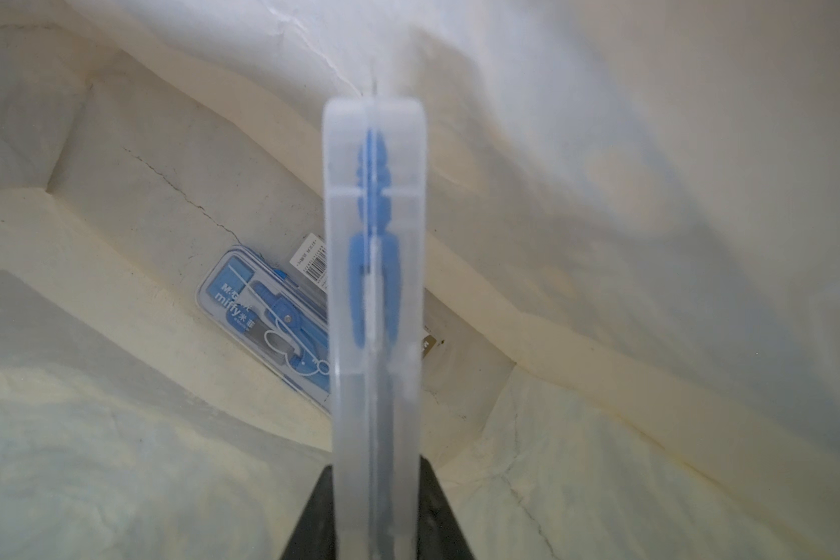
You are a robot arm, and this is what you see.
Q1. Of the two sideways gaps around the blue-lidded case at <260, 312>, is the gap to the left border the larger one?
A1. No

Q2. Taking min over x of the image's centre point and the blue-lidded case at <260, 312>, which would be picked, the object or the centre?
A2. The object

